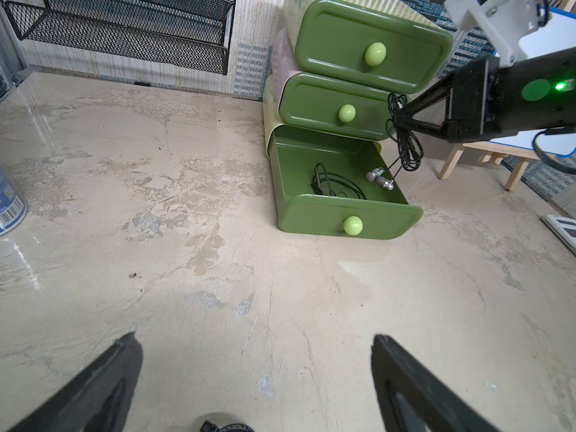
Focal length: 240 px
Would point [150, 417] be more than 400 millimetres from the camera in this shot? no
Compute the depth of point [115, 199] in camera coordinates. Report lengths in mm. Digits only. 286
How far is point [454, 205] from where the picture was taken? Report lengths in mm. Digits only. 513
